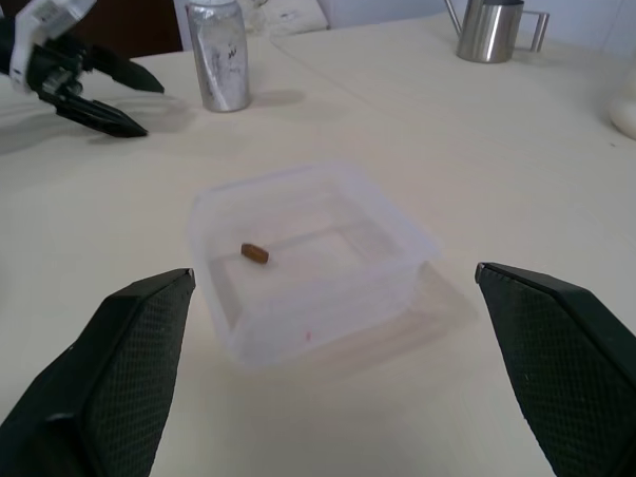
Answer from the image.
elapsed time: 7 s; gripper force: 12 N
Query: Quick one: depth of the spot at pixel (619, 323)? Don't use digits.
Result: seven centimetres
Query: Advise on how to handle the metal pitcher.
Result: Hold it by its handle and keep it upright in case there is liquid inside.
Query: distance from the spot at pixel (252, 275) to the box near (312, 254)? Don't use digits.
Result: four centimetres
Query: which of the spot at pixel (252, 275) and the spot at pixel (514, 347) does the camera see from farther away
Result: the spot at pixel (252, 275)
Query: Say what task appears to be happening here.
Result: Possibly picking up or placing a small item
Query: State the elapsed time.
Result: The elapsed time is 7 seconds.
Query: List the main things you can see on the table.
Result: Clear plastic container, small brown piece, silver can, metal pitcher
